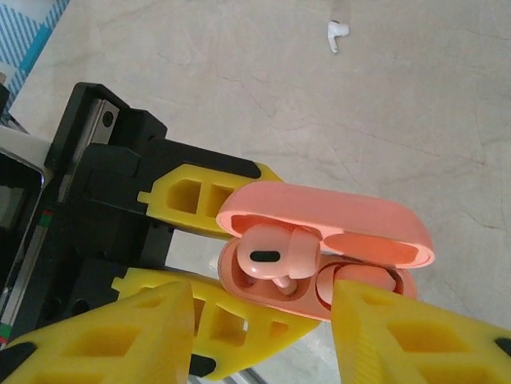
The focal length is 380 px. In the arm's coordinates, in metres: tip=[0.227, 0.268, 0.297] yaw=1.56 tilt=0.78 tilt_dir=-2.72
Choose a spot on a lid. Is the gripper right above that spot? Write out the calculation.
Lid: pixel (338, 222)
Going straight down, the gripper lands at: (285, 292)
Offset right in the image ≈ 0.019 m
Offset up in the image ≈ 0.018 m
Image right, in the arm's axes = (cos(yaw), sin(yaw)) = (cos(1.56), sin(1.56)) = (0.011, 1.000)
Image up, in the arm's axes = (-sin(yaw), cos(yaw)) = (-1.000, 0.011)
Move = offset right × image right + offset up × image up = 0.019 × (0.011, 1.000) + 0.018 × (-1.000, 0.011) = (-0.018, 0.019) m
Target = tip + move = (0.227, 0.268) + (-0.018, 0.019) = (0.209, 0.287) m
Length of the move = √((-0.018)² + 0.019²) = 0.026 m
Lined up (within 0.02 m)? 0.026 ≥ 0.02, so no
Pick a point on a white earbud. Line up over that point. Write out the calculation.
White earbud: pixel (336, 33)
Going straight down, the gripper lands at: (285, 292)
Offset right in the image ≈ -0.024 m (as if seen from straight overhead; perspective puts the point's pixel right of the landing spot)
Offset up in the image ≈ 0.231 m
Image right, in the arm's axes = (cos(yaw), sin(yaw)) = (cos(1.56), sin(1.56)) = (0.011, 1.000)
Image up, in the arm's axes = (-sin(yaw), cos(yaw)) = (-1.000, 0.011)
Move = offset right × image right + offset up × image up = -0.024 × (0.011, 1.000) + 0.231 × (-1.000, 0.011) = (-0.231, -0.021) m
Target = tip + move = (0.227, 0.268) + (-0.231, -0.021) = (-0.004, 0.247) m
Length of the move = √((-0.231)² + (-0.021)²) = 0.232 m
Lined up before the move (within 0.02 m)? 0.232 ≥ 0.02, so no
